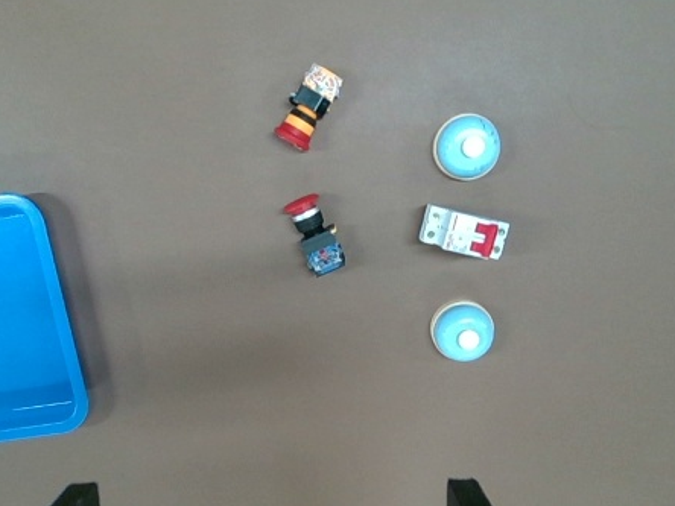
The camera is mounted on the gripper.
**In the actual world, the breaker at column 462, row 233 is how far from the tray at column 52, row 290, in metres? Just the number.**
0.415

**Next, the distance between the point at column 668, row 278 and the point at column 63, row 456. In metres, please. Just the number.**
0.690

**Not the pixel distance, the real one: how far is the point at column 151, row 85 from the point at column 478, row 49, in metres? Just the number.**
0.325

